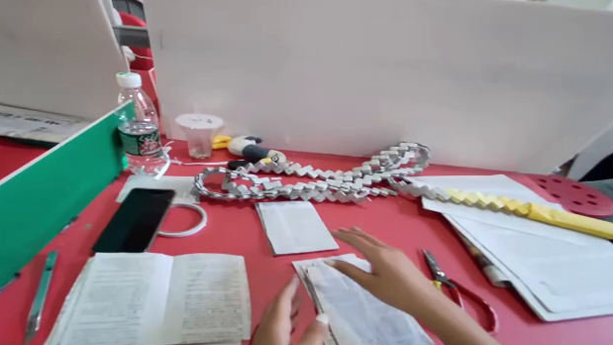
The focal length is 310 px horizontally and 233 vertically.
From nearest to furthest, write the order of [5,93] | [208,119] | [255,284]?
[255,284] → [208,119] → [5,93]

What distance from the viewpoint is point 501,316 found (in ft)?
1.34

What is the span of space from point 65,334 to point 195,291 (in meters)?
0.14

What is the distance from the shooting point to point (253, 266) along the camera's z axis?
40.2cm

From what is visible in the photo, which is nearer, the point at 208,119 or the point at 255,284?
the point at 255,284

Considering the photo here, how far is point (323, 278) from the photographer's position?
1.294ft

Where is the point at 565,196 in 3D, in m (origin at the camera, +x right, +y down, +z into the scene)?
(0.946, 0.125, 1.284)

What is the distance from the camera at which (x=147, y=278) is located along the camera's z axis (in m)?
0.34

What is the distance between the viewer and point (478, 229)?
54.7 cm

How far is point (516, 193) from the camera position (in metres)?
0.69

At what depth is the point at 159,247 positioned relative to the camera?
15.63 inches

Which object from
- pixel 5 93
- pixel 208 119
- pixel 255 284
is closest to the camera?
pixel 255 284

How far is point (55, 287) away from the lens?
1.048 feet

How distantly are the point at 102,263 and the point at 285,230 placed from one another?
25.5 centimetres

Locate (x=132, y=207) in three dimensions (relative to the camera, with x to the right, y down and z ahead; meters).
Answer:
(-0.356, 0.093, 0.584)

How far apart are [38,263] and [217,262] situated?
226mm

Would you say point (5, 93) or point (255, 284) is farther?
point (5, 93)

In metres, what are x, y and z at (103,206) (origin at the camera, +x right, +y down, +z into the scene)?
(-0.324, 0.071, 0.450)

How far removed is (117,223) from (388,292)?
53.3cm

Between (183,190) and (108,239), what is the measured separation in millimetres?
222

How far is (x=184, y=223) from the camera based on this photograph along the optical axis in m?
0.45

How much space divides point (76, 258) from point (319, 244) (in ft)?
1.09
